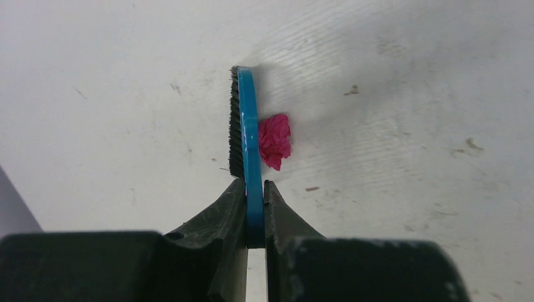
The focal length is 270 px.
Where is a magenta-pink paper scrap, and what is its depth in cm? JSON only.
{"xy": [275, 141], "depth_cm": 23.2}
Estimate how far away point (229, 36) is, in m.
0.222
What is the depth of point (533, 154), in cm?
19.1
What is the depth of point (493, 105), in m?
0.188
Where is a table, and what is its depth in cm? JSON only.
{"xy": [409, 94], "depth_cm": 20.0}
